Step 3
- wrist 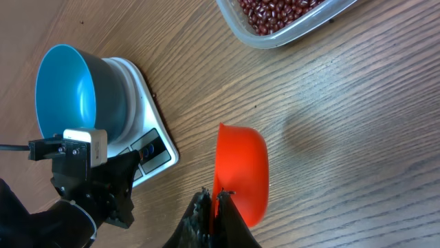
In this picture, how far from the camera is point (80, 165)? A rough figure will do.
24 centimeters
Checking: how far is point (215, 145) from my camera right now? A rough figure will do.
31 centimeters
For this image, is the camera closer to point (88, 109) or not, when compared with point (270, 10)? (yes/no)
no
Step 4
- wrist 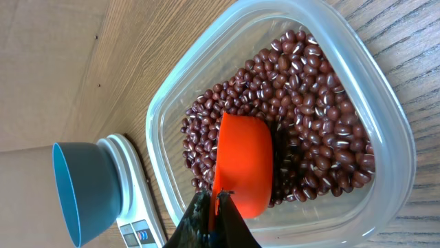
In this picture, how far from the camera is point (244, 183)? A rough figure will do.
12 centimeters
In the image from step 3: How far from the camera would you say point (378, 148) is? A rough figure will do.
22 centimeters
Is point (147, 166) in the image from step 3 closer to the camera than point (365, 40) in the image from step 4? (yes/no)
no
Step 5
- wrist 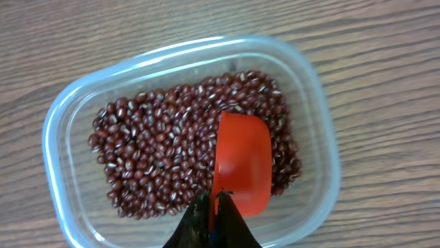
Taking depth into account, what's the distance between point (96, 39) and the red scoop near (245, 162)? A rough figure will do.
17 centimeters
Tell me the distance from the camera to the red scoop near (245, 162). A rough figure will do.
12 centimeters
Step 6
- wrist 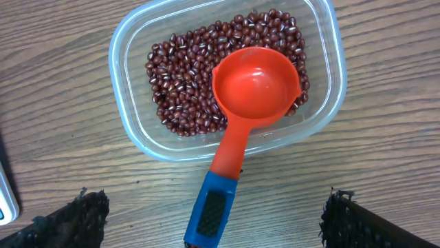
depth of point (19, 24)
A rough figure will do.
24 centimeters
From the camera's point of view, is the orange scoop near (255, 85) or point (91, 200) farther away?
the orange scoop near (255, 85)
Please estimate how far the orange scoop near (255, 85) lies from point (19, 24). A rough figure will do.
26 centimeters
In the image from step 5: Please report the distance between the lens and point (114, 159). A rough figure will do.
16 centimeters
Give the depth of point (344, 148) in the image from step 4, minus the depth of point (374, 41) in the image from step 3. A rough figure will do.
-11 centimeters
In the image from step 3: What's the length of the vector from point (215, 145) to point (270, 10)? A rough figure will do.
18 centimeters
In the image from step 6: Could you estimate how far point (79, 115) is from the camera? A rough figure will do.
24 centimeters
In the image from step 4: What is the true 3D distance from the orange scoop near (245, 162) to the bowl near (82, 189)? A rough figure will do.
27 centimeters
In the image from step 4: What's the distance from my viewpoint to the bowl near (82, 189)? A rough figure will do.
30 centimeters
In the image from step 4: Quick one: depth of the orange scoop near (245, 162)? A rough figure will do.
12 centimeters
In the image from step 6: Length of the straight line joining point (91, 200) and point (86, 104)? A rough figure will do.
19 centimeters
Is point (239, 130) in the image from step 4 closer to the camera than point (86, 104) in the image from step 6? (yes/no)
yes
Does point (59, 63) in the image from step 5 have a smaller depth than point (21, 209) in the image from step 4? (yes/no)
yes
